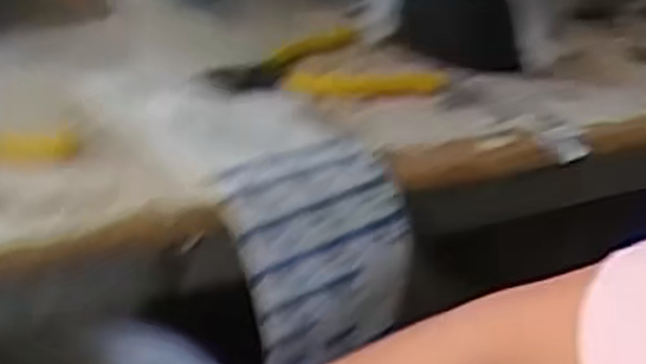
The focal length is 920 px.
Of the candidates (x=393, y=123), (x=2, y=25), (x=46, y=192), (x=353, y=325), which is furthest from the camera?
(x=2, y=25)

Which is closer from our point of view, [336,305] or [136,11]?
[336,305]

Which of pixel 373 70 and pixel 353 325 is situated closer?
pixel 353 325

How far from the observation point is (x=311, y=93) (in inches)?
26.57

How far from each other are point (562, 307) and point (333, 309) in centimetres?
21.8

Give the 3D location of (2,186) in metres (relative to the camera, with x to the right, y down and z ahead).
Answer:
(-0.184, 0.003, 0.534)

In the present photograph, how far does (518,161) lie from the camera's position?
0.623 m

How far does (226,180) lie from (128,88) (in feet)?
0.454

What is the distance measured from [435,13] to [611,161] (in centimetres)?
18.3

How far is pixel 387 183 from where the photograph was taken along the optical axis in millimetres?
575

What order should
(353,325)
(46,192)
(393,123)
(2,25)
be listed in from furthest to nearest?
(2,25) → (393,123) → (353,325) → (46,192)

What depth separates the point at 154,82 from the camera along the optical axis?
0.656 m

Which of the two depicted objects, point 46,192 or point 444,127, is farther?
point 444,127

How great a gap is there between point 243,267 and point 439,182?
0.472ft

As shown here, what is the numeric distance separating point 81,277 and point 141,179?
0.261 ft

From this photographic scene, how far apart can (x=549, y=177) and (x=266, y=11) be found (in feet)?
1.035

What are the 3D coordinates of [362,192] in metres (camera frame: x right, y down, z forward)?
(0.025, 0.006, 0.566)

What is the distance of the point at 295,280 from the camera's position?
54.2 cm

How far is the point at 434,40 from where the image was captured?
2.464 feet

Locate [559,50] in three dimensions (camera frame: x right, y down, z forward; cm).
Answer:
(19.1, -10.6, 73.9)

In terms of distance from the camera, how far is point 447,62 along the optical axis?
0.752 m

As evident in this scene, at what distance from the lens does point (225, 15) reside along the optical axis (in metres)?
0.821

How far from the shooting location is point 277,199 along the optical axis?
543 mm
